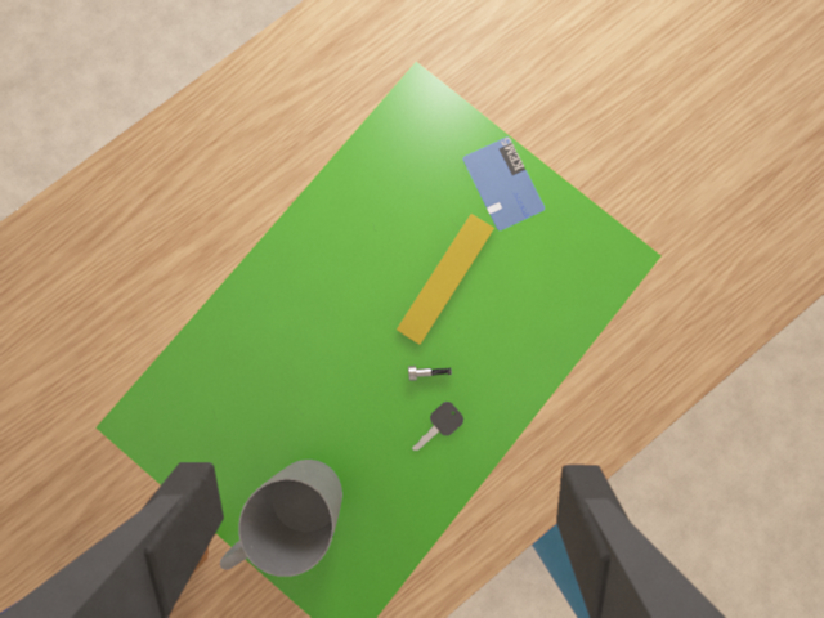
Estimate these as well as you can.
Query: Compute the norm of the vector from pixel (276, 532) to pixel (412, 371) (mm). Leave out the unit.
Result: 191
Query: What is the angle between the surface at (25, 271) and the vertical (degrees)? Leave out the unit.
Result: 90
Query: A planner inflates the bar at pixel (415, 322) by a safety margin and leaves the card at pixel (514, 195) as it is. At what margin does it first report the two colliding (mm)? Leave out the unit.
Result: 5
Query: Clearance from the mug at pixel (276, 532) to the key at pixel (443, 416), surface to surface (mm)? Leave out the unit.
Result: 77
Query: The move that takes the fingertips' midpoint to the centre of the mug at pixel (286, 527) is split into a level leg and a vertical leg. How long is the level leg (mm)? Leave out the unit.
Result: 144
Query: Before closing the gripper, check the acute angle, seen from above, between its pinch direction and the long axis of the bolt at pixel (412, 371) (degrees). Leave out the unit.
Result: 3
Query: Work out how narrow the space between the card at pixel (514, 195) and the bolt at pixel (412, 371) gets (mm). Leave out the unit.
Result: 147
